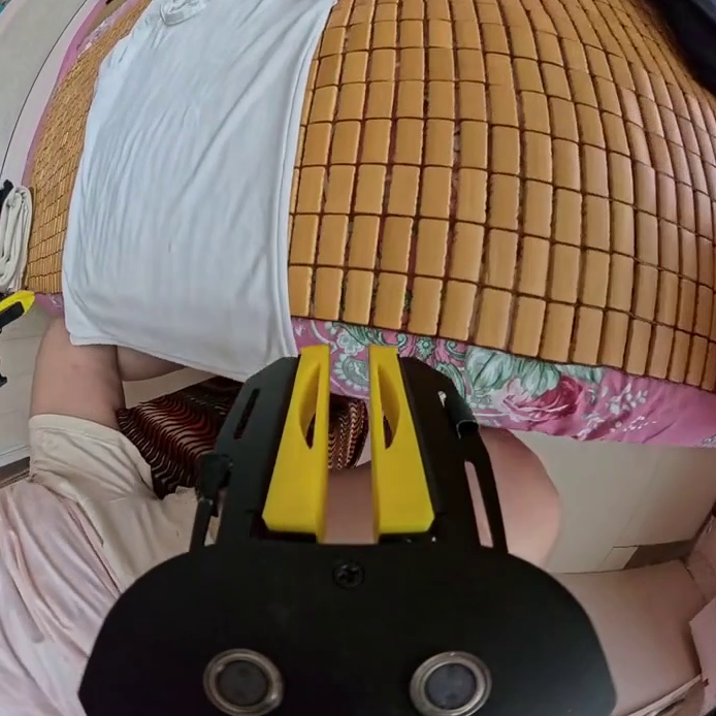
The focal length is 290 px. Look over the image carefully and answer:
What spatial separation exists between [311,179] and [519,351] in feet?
0.639

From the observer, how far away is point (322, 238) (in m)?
0.199

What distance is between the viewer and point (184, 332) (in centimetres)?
26.5

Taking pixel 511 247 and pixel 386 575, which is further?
pixel 511 247

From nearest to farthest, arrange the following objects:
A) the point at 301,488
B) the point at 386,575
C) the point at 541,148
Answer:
the point at 386,575, the point at 301,488, the point at 541,148

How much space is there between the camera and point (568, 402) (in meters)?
0.179

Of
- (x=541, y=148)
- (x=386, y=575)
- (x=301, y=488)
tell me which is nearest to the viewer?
(x=386, y=575)

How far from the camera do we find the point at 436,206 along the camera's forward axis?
6.83 inches

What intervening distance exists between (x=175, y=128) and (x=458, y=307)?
13.95 inches

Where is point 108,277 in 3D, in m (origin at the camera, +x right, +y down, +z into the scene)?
(-0.325, -0.103, 0.284)

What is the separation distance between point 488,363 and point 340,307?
11.1 centimetres

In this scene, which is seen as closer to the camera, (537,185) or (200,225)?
(537,185)

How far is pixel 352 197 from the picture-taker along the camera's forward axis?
18.9cm

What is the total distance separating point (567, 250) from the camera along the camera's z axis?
0.155 m

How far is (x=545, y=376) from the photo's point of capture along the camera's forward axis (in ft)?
0.577

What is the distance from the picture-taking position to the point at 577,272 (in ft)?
0.511

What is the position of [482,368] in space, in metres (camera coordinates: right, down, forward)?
(0.085, 0.008, 0.188)

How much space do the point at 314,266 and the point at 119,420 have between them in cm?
40.5

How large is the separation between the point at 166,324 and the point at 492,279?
31.1 cm

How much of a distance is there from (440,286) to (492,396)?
8.8 centimetres

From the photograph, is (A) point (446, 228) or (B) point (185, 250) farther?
(B) point (185, 250)

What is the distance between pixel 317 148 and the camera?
187mm

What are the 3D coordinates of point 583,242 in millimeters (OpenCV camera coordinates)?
(152, -75, 150)
